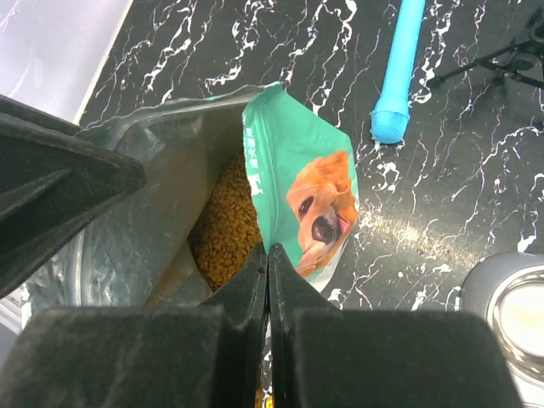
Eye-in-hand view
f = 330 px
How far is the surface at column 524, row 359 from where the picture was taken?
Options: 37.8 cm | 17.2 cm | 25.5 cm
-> 37.8 cm
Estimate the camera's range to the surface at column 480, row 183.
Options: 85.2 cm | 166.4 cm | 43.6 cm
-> 43.6 cm
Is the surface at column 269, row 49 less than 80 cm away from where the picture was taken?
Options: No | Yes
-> Yes
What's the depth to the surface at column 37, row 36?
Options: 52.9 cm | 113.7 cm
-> 52.9 cm
